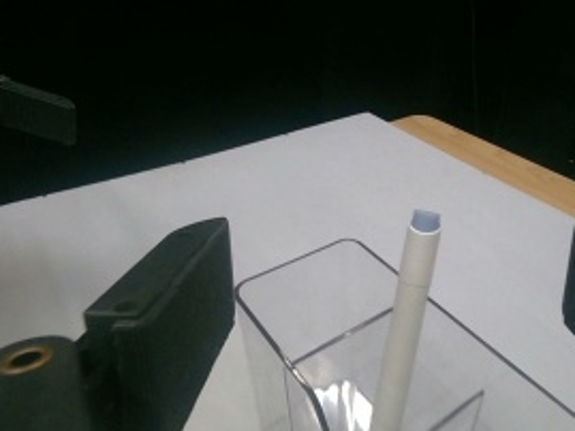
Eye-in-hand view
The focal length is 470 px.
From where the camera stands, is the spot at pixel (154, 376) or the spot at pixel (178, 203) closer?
spot at pixel (154, 376)
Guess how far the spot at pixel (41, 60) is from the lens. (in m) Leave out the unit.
0.60
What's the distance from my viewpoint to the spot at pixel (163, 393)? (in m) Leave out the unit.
0.07
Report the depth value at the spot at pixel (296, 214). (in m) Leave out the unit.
0.42
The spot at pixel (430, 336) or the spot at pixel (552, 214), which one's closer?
spot at pixel (430, 336)
